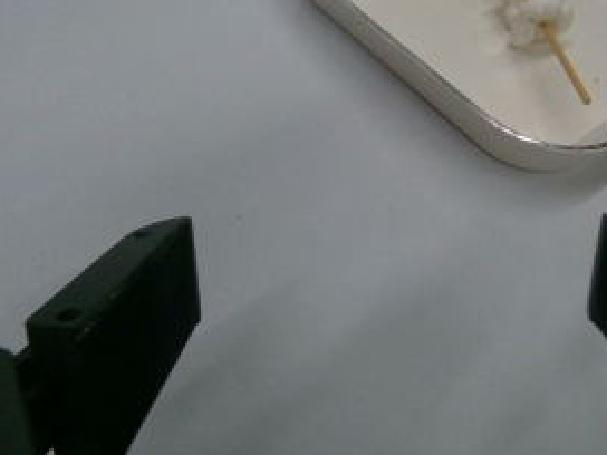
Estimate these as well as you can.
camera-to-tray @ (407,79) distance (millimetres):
162
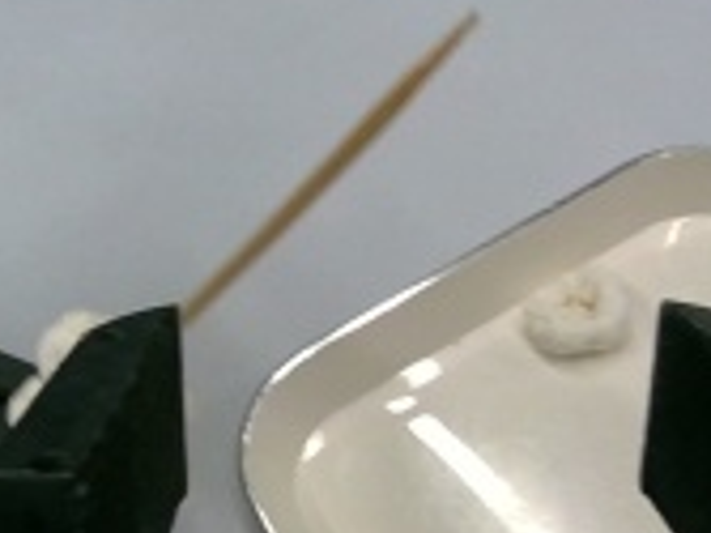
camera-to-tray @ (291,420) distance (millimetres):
216
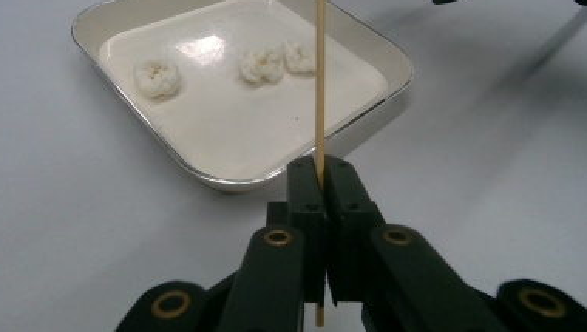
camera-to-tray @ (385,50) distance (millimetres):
211
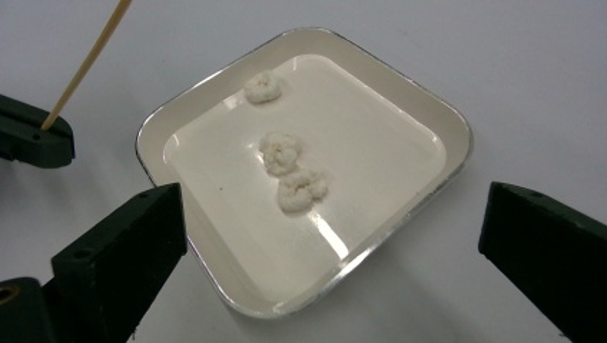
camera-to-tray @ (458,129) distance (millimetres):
164
